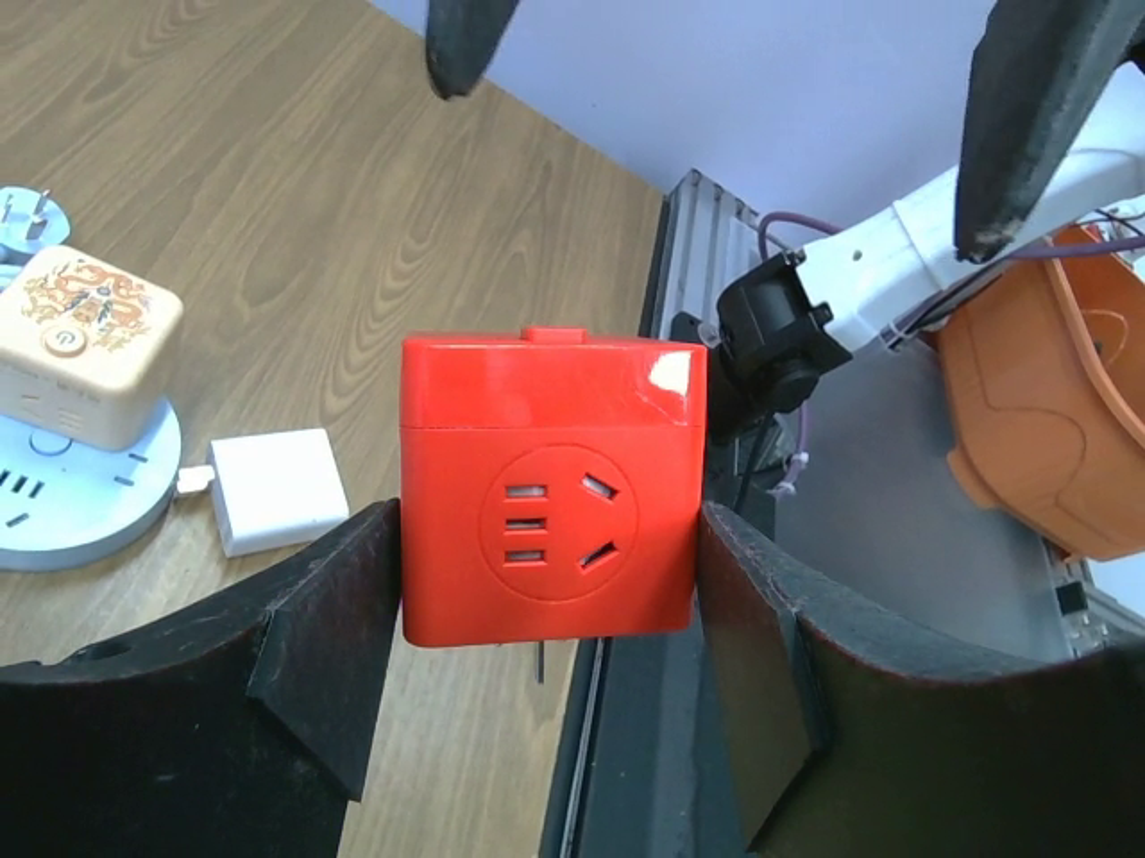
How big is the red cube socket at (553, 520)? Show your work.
Physical span: about 6.0 cm
Opposite edges: (553, 329), (553, 639)
Apparent span = 639 - 329 = 310 px
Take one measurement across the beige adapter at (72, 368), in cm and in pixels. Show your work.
Physical span: about 7.4 cm
Opposite edges: (50, 429), (110, 264)
Apparent span = sqrt((110 - 50)^2 + (429 - 264)^2) = 176 px
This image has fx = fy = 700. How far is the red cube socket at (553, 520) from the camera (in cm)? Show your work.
Depth = focal length * physical span / apparent span = 700 * 6.0 / 310 = 13.5 cm
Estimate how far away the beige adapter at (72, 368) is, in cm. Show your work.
Depth = focal length * physical span / apparent span = 700 * 7.4 / 176 = 29.4 cm
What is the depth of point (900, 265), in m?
0.410
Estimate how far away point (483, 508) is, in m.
0.129
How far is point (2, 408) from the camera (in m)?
0.286
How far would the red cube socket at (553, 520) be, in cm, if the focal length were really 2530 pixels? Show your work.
Depth = focal length * physical span / apparent span = 2530 * 6.0 / 310 = 49.0 cm
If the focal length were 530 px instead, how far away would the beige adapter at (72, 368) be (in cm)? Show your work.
Depth = focal length * physical span / apparent span = 530 * 7.4 / 176 = 22.3 cm
